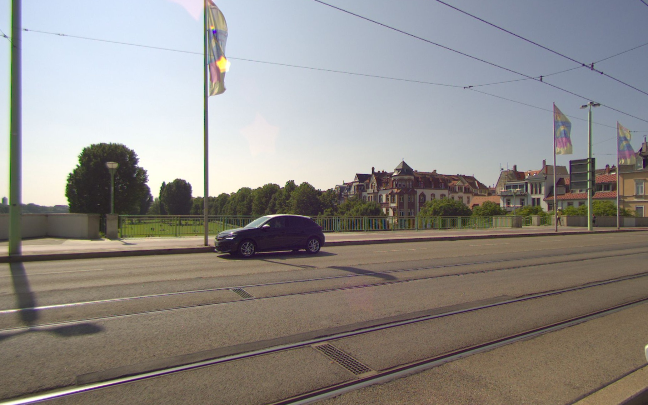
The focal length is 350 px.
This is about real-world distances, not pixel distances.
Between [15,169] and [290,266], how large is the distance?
32.6 feet

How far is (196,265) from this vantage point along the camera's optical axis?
30.1 feet

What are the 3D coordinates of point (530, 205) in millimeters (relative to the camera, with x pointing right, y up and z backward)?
(36229, -538, -62056)

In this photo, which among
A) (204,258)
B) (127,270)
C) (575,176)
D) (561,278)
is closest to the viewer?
(561,278)

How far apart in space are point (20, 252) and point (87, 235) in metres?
5.18

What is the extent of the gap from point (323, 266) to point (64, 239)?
39.7 feet

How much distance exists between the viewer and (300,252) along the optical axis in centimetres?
1231

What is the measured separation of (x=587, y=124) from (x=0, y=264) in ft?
129

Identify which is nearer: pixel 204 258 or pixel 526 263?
pixel 526 263

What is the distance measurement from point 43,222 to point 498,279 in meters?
19.4

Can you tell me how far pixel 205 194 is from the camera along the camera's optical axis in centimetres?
1441

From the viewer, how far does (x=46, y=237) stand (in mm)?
14809

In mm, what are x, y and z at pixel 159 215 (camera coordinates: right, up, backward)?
(-8306, -613, -17687)

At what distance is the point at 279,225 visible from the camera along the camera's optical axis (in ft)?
40.6

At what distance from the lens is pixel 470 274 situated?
762 centimetres

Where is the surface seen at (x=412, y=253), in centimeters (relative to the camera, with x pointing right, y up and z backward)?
(296, -166, -1182)

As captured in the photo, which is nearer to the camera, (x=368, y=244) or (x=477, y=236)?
(x=368, y=244)

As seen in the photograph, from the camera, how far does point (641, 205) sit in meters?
56.0

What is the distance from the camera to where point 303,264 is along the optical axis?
9.38m

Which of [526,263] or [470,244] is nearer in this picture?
[526,263]

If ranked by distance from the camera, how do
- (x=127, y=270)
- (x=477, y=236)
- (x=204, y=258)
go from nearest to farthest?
(x=127, y=270) < (x=204, y=258) < (x=477, y=236)

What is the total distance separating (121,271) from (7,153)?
6.76 meters

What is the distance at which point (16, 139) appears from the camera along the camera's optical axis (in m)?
11.3
